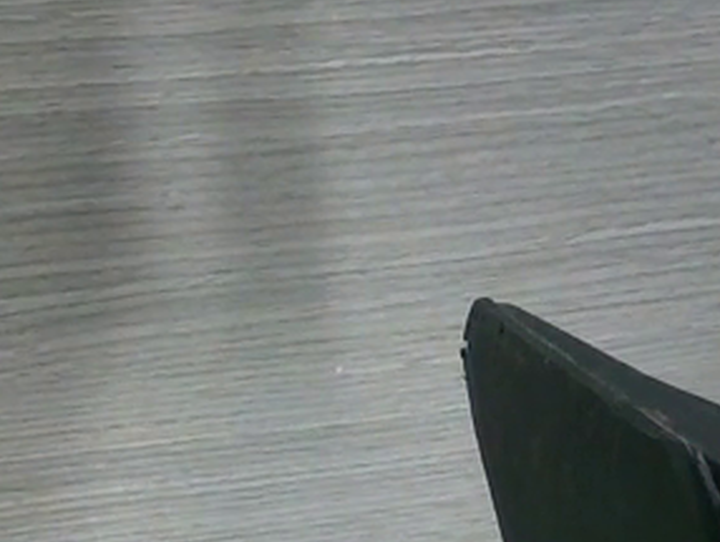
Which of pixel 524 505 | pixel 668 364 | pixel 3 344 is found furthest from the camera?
pixel 668 364

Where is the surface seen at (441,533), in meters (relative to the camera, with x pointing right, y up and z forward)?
(0.021, -0.070, 0.278)

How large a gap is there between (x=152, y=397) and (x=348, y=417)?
2.06 inches

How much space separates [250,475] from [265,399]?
2.0 cm

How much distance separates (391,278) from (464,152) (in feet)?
0.127

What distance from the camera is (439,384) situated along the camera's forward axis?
0.897 ft

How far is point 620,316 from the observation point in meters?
0.287

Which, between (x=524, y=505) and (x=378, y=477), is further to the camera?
(x=378, y=477)

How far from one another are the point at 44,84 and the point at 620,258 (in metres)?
0.162

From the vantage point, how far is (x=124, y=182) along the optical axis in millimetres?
243

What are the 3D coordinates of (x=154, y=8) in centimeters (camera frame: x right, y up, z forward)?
(-5.1, 6.6, 24.0)

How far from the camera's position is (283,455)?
0.262 m

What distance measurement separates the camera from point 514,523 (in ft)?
0.446

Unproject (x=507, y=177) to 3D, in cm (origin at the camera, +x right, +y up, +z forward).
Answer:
(3.8, 2.5, 27.3)

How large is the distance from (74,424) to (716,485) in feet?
0.617

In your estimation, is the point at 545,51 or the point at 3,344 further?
the point at 545,51

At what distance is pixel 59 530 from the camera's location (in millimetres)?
247

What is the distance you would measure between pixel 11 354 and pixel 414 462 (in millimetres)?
110

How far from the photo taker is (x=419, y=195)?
266 millimetres

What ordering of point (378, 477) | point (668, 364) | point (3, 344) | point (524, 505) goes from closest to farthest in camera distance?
point (524, 505) < point (3, 344) < point (378, 477) < point (668, 364)

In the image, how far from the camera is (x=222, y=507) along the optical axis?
0.850ft

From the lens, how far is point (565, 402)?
4.65 inches

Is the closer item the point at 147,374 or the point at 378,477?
the point at 147,374
